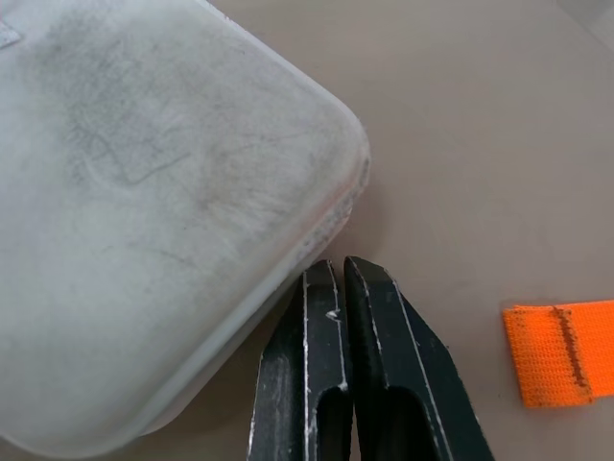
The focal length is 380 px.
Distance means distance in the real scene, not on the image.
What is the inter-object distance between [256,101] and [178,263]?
0.132ft

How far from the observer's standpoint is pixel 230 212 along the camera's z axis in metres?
0.074

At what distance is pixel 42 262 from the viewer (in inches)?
2.81

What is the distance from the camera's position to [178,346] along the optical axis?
0.067 meters

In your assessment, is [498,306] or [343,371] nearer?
[343,371]

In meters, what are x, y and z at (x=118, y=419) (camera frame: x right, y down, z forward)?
(-0.032, 0.033, 0.065)

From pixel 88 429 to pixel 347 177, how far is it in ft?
0.219

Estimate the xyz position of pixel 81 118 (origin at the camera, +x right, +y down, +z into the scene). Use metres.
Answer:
(-0.049, -0.025, 0.084)

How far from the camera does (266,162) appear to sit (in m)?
0.078

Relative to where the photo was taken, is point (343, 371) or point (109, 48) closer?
point (343, 371)

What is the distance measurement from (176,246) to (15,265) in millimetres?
31

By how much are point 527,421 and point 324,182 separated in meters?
0.075

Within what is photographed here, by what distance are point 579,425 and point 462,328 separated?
3.4 centimetres

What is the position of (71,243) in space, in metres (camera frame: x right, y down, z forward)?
(-0.045, 0.003, 0.073)

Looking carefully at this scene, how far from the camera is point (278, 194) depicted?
0.248ft

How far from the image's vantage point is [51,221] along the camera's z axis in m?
0.075

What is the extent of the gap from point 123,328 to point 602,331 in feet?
0.382

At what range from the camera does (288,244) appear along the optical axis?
75 millimetres

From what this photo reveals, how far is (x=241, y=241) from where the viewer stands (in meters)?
0.072

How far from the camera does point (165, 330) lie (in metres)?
0.066
